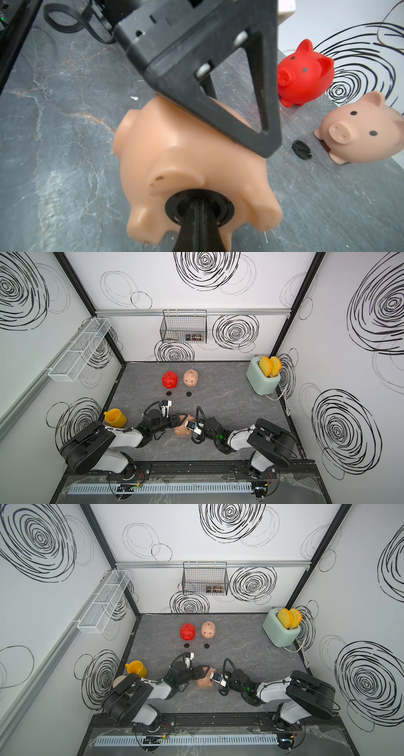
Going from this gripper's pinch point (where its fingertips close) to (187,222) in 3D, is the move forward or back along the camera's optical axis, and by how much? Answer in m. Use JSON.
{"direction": "back", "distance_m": 0.026}

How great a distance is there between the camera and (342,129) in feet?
0.773

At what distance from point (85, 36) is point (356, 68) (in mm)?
704

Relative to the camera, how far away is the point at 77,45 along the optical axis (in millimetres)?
234

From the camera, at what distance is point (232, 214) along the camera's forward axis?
0.088 meters

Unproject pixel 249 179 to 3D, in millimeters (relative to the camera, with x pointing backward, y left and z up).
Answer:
(-78, -29, -28)

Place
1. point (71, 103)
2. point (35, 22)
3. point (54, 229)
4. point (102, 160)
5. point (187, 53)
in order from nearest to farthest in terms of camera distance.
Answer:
point (187, 53)
point (54, 229)
point (102, 160)
point (71, 103)
point (35, 22)

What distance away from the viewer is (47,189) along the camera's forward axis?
12.4cm

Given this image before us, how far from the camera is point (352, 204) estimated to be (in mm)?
224

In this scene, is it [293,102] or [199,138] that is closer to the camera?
[199,138]

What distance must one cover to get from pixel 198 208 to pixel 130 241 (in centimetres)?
8.7

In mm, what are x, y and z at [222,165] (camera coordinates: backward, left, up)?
(-76, -13, -20)

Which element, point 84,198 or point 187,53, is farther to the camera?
point 84,198

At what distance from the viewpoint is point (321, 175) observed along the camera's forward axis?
9.45 inches

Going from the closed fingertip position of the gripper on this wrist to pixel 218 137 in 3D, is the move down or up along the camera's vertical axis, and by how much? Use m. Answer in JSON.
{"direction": "up", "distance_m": 0.045}

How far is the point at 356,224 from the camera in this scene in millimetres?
206

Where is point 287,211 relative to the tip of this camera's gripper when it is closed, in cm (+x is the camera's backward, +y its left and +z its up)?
(-8.9, -11.2, -5.3)

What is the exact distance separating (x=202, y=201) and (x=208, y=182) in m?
0.018

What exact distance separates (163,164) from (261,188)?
0.179 ft

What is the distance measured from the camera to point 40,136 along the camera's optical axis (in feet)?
0.476

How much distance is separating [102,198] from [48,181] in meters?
0.049

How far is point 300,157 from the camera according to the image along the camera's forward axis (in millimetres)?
247

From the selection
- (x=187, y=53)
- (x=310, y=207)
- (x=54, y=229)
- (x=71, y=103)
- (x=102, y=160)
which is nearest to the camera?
(x=187, y=53)

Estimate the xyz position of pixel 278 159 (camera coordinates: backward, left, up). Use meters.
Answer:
(-0.231, -0.132, -0.052)

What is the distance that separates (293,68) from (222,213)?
1.012 ft

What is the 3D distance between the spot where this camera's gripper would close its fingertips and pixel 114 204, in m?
0.094
